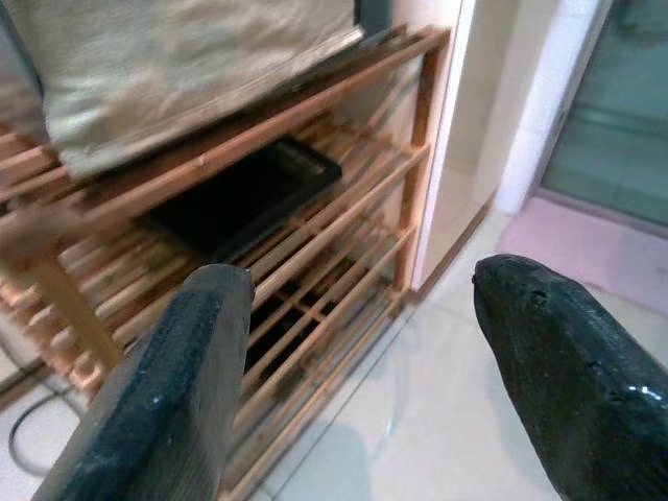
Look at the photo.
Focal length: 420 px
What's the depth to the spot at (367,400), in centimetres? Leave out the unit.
88.8
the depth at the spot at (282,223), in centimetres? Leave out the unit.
57.8
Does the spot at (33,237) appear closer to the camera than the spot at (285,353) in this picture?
Yes
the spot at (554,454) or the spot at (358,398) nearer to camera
spot at (554,454)
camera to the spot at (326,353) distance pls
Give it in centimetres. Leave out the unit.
87.3
